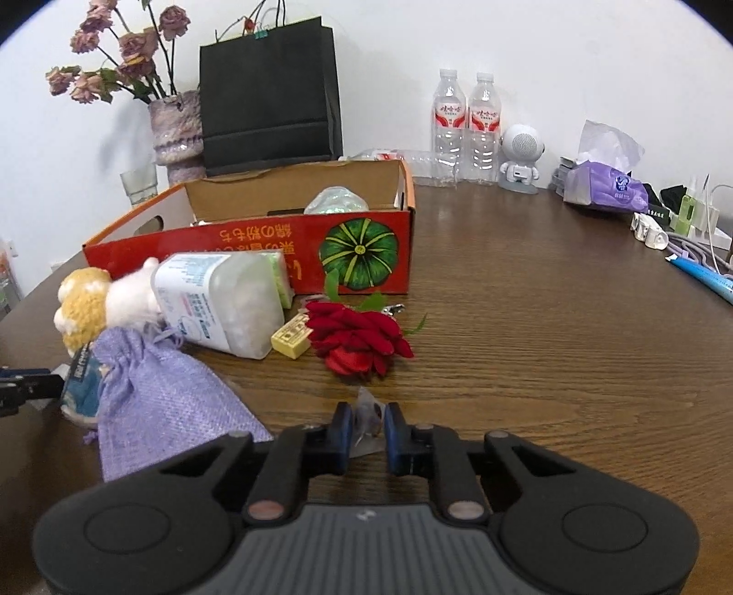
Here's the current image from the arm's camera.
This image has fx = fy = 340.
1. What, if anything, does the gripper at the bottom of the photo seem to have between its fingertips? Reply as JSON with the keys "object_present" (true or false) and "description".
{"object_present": true, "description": "a small, clear or whitish crinkly item, possibly plastic"}
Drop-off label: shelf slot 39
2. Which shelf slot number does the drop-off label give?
Slot 39
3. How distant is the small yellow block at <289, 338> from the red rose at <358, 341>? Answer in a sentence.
The distance is about 6.2 cm.
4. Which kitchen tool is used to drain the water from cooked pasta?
A colander
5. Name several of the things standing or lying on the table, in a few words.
Flower vase, black paper bag, cardboard box, plastic bottles, tissue pack, drawstring pouch, artificial flower
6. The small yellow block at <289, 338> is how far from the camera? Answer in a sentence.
Its depth is about 21.9 cm.
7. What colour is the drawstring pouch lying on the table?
The drawstring pouch is light purple.
